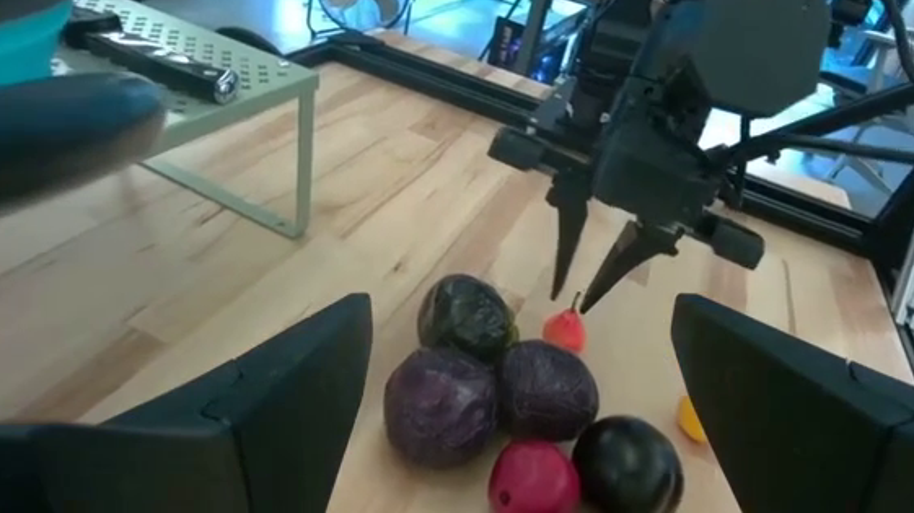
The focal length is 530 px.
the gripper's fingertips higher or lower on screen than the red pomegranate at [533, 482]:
higher
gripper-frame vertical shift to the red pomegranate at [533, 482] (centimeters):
15.1 down
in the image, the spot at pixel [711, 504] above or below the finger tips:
below
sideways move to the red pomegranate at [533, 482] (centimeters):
1.4 right
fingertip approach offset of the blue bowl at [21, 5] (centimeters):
10.0
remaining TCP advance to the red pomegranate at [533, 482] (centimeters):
10.2
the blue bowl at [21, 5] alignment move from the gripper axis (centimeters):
17.2 left; 6.5 up
